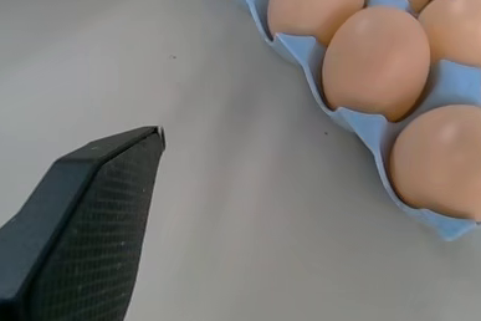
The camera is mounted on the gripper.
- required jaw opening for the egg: 3.9 cm
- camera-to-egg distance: 17.7 cm
